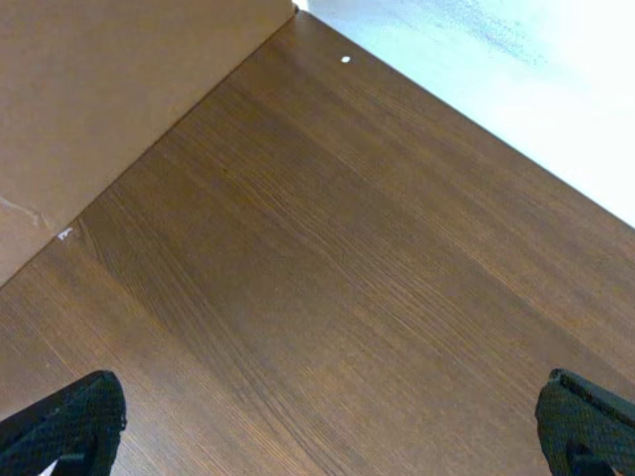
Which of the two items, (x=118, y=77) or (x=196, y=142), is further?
(x=196, y=142)

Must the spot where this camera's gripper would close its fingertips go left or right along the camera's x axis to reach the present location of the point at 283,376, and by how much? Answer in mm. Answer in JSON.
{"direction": "left", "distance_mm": 39}

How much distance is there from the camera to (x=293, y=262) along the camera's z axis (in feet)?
1.59

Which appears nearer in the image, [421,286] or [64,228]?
[421,286]

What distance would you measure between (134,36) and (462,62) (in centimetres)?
34.6

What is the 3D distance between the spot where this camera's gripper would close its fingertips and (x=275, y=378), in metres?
0.37

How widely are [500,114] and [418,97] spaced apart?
10.6 centimetres

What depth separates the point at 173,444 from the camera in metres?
0.44

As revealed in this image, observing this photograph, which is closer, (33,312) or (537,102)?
(537,102)

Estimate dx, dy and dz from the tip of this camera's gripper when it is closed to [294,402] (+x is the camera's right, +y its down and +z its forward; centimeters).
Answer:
(-2.7, 13.4, 34.4)

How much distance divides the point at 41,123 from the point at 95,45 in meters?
0.09

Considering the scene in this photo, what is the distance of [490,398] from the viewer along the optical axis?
0.42 metres

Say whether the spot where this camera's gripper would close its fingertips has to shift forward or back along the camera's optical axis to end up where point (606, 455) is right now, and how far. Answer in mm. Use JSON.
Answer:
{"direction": "back", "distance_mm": 24}

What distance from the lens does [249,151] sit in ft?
1.76

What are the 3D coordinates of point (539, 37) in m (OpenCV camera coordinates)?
(0.200, -0.181, 0.375)

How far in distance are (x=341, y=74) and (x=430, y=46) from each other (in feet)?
0.41

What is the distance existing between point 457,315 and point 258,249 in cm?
23.1

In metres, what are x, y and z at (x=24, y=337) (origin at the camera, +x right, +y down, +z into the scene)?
(-0.323, 0.110, 0.486)

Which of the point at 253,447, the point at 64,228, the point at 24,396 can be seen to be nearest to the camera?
the point at 253,447

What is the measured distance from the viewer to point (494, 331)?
17.49 inches

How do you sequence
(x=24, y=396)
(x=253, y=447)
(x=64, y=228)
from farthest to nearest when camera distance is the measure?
(x=64, y=228)
(x=24, y=396)
(x=253, y=447)

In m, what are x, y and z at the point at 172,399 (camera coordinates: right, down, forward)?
(-0.150, 0.168, 0.451)

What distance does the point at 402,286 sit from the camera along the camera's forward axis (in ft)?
1.53

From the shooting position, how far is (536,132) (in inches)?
18.36

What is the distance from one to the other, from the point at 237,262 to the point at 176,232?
0.274 ft

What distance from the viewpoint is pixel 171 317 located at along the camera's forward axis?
1.569 ft

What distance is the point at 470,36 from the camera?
429 mm
